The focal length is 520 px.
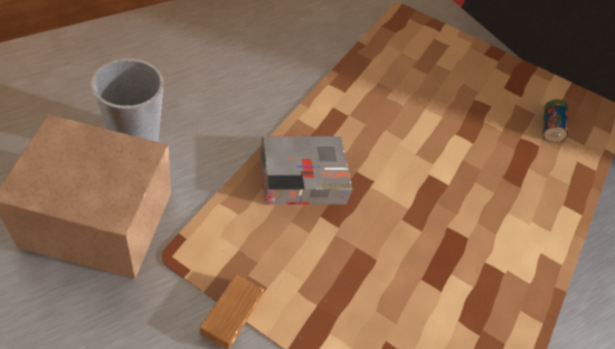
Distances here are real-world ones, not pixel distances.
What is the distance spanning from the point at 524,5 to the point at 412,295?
2.549 ft

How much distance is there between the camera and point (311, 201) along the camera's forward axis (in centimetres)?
53.9

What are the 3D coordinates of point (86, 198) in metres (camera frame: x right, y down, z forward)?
(-0.182, 0.020, 0.412)

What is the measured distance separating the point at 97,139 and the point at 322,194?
0.732 feet

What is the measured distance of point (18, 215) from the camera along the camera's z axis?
1.332ft

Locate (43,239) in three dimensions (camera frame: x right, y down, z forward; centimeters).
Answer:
(-23.2, 5.7, 43.3)

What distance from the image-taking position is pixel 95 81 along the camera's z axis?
0.478m

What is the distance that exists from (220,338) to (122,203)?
0.139 meters

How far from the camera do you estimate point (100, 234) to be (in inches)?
15.92

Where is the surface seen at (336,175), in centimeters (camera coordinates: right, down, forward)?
(2.8, 0.1, 53.7)

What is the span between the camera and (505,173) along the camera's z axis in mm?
619

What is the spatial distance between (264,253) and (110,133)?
183 millimetres

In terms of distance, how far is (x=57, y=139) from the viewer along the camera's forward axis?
44.2cm

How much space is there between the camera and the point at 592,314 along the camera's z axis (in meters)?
0.529

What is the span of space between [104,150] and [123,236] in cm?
9.0

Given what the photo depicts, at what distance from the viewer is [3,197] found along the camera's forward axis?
39.8cm

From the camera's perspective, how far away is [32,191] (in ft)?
1.333
